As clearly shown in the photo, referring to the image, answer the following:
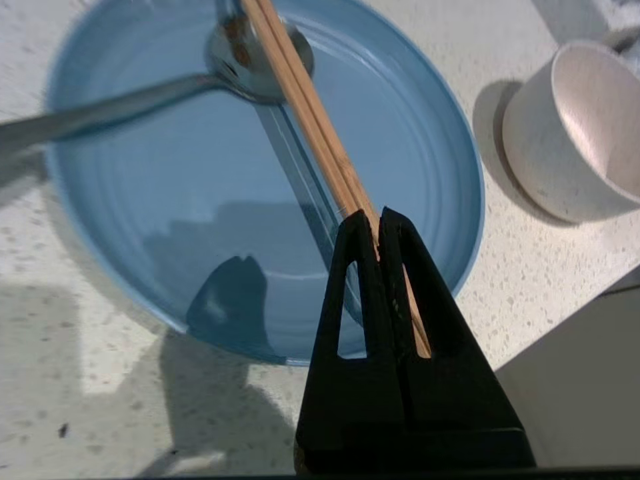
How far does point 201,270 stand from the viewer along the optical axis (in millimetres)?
183

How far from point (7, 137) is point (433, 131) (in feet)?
0.632

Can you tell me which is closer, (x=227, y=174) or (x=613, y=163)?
(x=227, y=174)

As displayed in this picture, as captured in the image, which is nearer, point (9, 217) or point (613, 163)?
point (9, 217)

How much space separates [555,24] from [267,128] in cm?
29.2

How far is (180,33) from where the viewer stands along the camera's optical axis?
7.95 inches

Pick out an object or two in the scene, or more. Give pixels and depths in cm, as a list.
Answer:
- metal spoon [119, 99]: 18.6 cm
- table [6, 373]: 15.0 cm
- blue plate [139, 219]: 18.1 cm

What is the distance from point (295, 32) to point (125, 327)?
0.525 ft

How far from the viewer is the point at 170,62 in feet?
0.657

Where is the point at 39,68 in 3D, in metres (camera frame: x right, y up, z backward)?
(-0.117, 0.072, -0.190)

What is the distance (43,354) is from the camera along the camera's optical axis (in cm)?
15.6

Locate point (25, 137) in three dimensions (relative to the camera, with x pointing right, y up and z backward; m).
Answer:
(-0.105, 0.037, -0.162)

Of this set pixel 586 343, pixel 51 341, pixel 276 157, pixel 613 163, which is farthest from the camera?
pixel 586 343

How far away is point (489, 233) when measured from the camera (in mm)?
256

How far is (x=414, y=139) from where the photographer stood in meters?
0.239

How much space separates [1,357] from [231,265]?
0.084m

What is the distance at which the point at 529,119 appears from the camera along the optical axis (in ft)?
0.827

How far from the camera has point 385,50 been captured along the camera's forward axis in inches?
9.47
